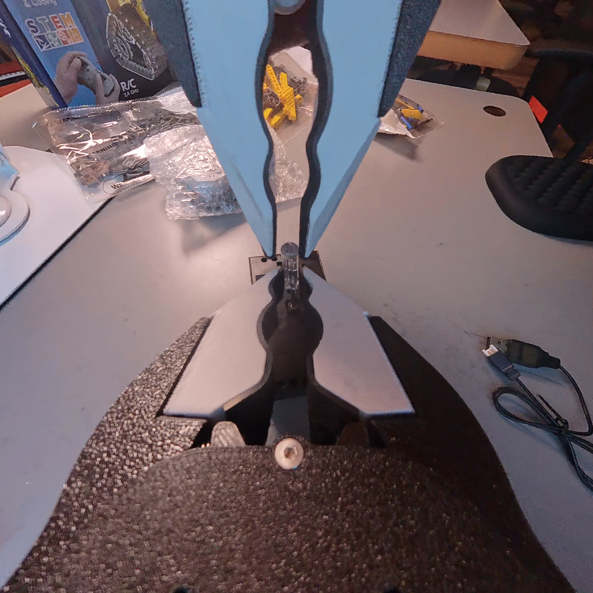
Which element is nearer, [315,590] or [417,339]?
[315,590]

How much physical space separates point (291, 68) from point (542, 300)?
1.452 ft

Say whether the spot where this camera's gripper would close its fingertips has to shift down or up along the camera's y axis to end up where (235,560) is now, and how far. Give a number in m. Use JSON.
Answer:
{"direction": "down", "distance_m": 0.056}

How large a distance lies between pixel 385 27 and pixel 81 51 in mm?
416

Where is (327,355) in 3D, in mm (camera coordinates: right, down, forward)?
(10, 19, 80)

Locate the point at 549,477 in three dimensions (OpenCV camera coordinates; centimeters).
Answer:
(15.2, 10.9, 14.9)

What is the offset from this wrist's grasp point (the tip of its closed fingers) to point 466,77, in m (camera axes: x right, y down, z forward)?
(0.326, -0.407, 0.326)

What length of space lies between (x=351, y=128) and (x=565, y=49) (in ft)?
3.112

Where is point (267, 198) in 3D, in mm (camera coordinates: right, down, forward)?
(-12, -40, 102)

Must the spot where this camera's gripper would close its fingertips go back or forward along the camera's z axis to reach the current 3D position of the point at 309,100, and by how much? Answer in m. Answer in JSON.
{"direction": "forward", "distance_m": 0.224}

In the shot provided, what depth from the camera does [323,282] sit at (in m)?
0.120

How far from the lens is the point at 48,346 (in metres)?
0.174

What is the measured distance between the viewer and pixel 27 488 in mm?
134

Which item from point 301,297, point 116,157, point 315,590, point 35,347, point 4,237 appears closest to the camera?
point 315,590

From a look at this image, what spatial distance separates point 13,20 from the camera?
0.820 ft

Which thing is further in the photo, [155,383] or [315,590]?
[155,383]

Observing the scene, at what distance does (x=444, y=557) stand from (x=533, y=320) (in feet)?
0.795

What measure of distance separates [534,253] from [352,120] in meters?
0.268

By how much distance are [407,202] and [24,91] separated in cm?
55.4

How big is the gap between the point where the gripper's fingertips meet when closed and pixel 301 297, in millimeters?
25

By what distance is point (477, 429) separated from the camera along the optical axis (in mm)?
61

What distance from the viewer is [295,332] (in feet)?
0.557

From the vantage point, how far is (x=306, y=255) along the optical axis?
0.128 m

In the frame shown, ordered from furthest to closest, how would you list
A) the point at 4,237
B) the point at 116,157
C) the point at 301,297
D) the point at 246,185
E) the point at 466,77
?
the point at 466,77 → the point at 116,157 → the point at 4,237 → the point at 301,297 → the point at 246,185

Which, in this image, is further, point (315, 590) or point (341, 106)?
point (341, 106)

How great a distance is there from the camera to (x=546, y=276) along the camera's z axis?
0.761 ft

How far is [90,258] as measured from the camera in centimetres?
21.5
